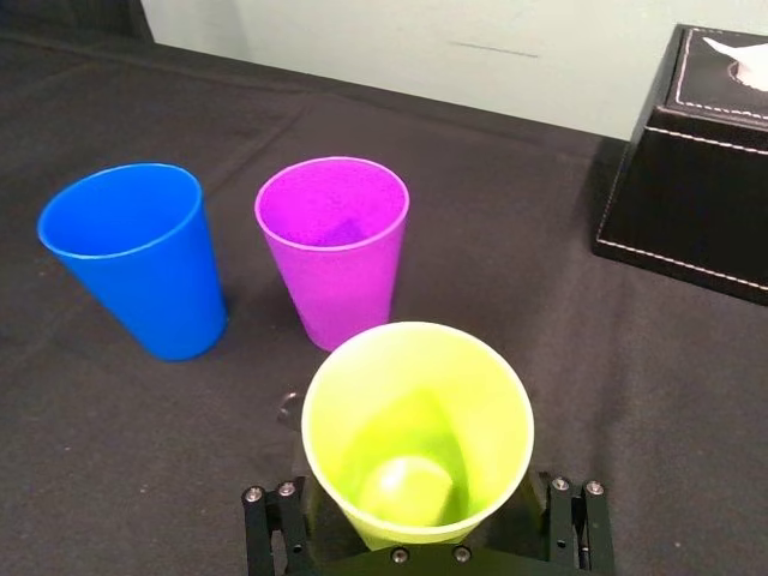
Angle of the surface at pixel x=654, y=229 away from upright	1°
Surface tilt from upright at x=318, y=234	3°
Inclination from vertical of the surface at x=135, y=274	6°
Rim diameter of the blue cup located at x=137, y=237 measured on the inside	5.9cm
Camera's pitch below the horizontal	47°
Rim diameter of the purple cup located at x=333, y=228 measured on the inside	6.0cm
